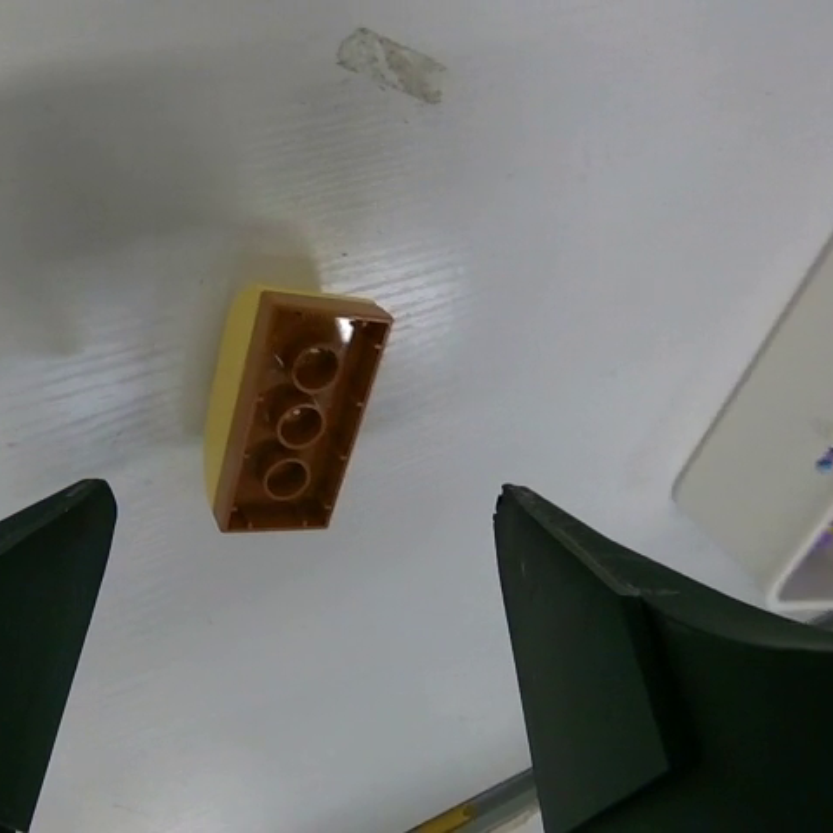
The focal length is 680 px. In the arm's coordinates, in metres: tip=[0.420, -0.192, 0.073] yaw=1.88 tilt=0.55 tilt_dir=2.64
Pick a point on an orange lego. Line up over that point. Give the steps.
Orange lego: pixel (299, 351)
Where the gripper would land: (251, 437)
Error right in the picture ≈ 0.011 m
Error up in the picture ≈ 0.024 m
Picture right, in the arm's axes = (cos(yaw), sin(yaw)) = (cos(1.88), sin(1.88)) = (-0.304, 0.953)
Picture up, in the arm's axes = (-sin(yaw), cos(yaw)) = (-0.953, -0.304)
Move = error right × picture right + error up × picture up = 0.011 × (-0.304, 0.953) + 0.024 × (-0.953, -0.304) = (-0.026, 0.003) m
Goal = tip + move = (0.420, -0.192) + (-0.026, 0.003) = (0.394, -0.189) m
Distance to move = √((-0.026)² + 0.003²) = 0.026 m
Lined up already (within 0.02 m)? 0.026 ≥ 0.02, so no
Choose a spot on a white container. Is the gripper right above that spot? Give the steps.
White container: pixel (755, 486)
Where the gripper would land: (251, 437)
Error right in the picture ≈ 0.207 m
Error up in the picture ≈ -0.068 m
Picture right, in the arm's axes = (cos(yaw), sin(yaw)) = (cos(1.88), sin(1.88)) = (-0.304, 0.953)
Picture up, in the arm's axes = (-sin(yaw), cos(yaw)) = (-0.953, -0.304)
Move = error right × picture right + error up × picture up = 0.207 × (-0.304, 0.953) + (-0.068) × (-0.953, -0.304) = (0.002, 0.218) m
Goal = tip + move = (0.420, -0.192) + (0.002, 0.218) = (0.422, 0.026) m
Distance to move = √(0.002² + 0.218²) = 0.218 m
Lined up (within 0.02 m)? 0.218 ≥ 0.02, so no
